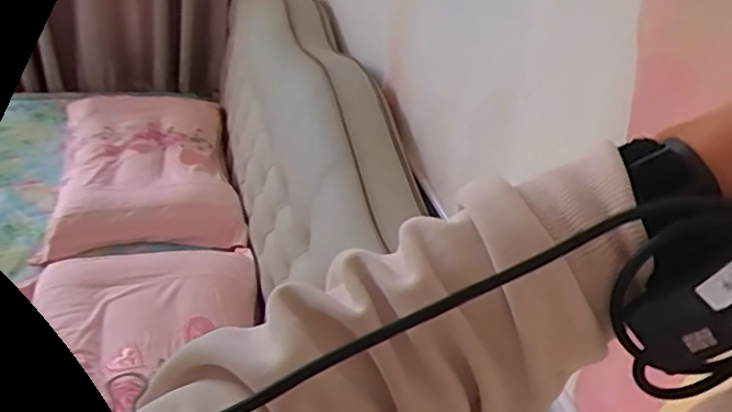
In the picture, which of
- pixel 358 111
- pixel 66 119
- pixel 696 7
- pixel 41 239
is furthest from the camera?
pixel 66 119

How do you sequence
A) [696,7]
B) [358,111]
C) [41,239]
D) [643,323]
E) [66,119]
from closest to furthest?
[643,323]
[696,7]
[358,111]
[41,239]
[66,119]

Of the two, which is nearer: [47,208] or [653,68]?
[653,68]

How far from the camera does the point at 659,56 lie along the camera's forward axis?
459mm

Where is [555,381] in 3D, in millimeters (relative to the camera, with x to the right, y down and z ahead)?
(84, 79, 274)

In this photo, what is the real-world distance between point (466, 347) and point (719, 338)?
9.7 centimetres

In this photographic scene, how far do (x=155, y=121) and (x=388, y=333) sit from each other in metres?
1.506

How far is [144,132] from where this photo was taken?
5.050ft

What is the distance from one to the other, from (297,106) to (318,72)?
9.8 cm

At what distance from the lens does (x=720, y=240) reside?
245mm

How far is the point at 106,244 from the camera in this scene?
1305 millimetres

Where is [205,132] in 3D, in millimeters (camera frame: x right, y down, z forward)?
(-424, -195, 1618)

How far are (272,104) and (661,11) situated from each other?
2.880ft

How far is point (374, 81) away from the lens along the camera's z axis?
3.392 feet

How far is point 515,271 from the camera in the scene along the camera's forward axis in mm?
234

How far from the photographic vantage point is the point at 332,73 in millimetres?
1058

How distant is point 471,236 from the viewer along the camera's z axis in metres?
0.266

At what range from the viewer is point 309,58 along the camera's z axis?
1.098 m

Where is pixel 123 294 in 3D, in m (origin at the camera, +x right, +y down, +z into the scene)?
(-0.437, 0.159, 1.102)

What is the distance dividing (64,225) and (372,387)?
1.230m

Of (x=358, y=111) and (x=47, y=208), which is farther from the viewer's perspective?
(x=47, y=208)

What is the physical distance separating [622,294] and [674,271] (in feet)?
0.078

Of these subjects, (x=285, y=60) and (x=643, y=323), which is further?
(x=285, y=60)
